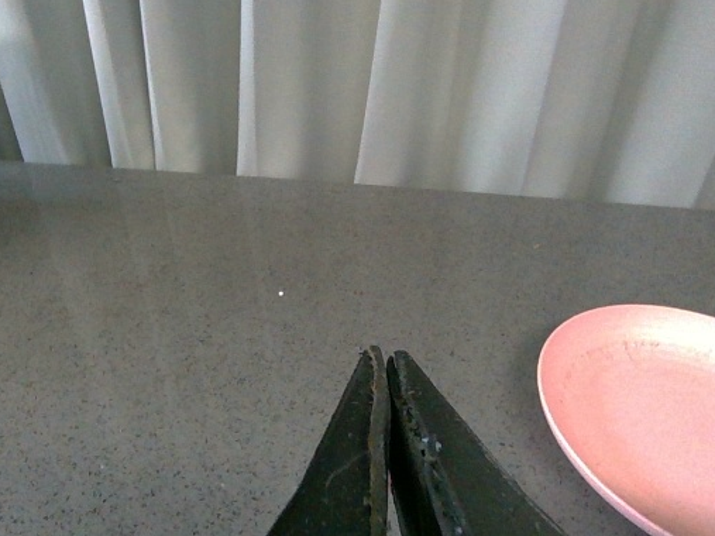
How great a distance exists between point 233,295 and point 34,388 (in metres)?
0.178

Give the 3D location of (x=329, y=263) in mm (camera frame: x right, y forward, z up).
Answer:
(-29, 566, 5)

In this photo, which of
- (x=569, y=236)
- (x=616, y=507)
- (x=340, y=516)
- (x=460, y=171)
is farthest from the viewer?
(x=460, y=171)

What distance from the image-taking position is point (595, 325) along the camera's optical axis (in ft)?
1.532

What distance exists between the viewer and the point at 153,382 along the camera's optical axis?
0.422 metres

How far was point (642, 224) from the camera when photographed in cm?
65.7

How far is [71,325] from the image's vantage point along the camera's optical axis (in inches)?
18.74

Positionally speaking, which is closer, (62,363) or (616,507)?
(616,507)

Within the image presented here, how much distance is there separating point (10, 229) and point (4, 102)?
25.2cm

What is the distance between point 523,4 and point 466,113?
135 mm

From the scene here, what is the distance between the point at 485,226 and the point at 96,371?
0.426m

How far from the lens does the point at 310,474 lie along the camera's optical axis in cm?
6.9

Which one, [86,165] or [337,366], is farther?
[86,165]

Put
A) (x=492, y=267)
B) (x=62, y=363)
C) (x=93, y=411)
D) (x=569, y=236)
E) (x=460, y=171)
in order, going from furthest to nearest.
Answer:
1. (x=460, y=171)
2. (x=569, y=236)
3. (x=492, y=267)
4. (x=62, y=363)
5. (x=93, y=411)

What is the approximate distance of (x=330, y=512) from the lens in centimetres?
6.3

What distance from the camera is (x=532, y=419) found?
0.406 meters

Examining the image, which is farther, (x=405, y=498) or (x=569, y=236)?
(x=569, y=236)

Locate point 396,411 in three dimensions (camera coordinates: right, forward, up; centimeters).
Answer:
(0.6, 8.3, -2.1)

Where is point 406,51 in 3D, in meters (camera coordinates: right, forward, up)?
(0.054, 0.617, 0.239)

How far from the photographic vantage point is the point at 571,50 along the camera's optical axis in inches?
23.78

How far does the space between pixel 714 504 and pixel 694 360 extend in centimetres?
13.7

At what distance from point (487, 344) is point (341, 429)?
412mm

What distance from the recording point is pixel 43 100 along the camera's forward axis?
2.261ft
